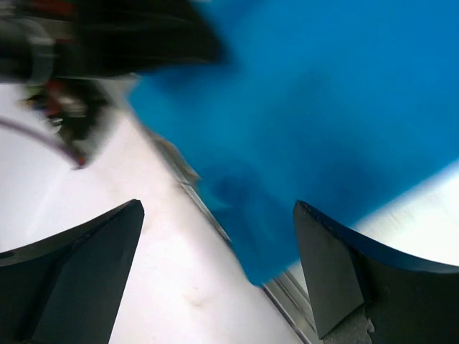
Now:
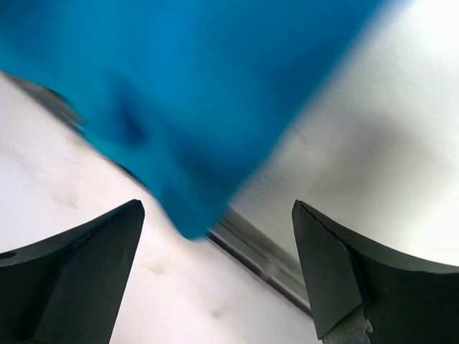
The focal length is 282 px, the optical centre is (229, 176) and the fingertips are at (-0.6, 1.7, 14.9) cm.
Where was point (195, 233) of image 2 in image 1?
[258, 279]
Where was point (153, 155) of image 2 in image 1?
[243, 211]
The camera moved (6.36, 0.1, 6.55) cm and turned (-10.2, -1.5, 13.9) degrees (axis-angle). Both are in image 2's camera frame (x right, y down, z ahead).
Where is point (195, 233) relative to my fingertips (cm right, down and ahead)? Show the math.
Same point in image 1: (258, 279)
Lens distortion: small
Without the rotation = (258, 279) rotated by (10.2, 1.5, -13.9) degrees = (281, 216)
Shift in x = 281 - 195 = 86 px
Pixels from centre = 281 - 229 = 52 px
Depth = (focal length * move right - pixels from centre * move ahead) / shift = (282 * 6.36 - 52 * 6.55) / 86 = (1793.52 - 340.6) / 86 = 1452.92 / 86 = 16.9 cm
Right of the camera = (x - centre x) * depth / focal length = (195 - 229) * 16.9 / 282 = -2.0 cm
Down from the camera = (y - centre y) * depth / focal length = (233 - 176) * 16.9 / 282 = 3.4 cm
Offset = (right, down, depth) - fingertips = (-2.0, 3.4, 16.9) - (-0.6, 1.7, 14.9) = (-1.4, 1.7, 2.0) cm
Would closing now pinch that exact spot? no
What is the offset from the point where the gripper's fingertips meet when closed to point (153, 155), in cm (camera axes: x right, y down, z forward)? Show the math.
Same point in image 1: (243, 211)
Lens distortion: small
Without the rotation = (243, 211) rotated by (10.2, 1.5, -13.9) degrees = (252, 156)
Shift in x = 252 - 153 = 99 px
Pixels from centre = 252 - 229 = 23 px
Depth = (focal length * move right - pixels from centre * move ahead) / shift = (282 * 6.36 - 23 * 6.55) / 99 = (1793.52 - 150.65) / 99 = 1642.87 / 99 = 16.6 cm
Right of the camera = (x - centre x) * depth / focal length = (153 - 229) * 16.6 / 282 = -4.5 cm
Down from the camera = (y - centre y) * depth / focal length = (155 - 176) * 16.6 / 282 = -1.2 cm
Offset = (right, down, depth) - fingertips = (-4.5, -1.2, 16.6) - (-0.6, 1.7, 14.9) = (-3.9, -2.9, 1.7) cm
Would closing now pinch that exact spot? no
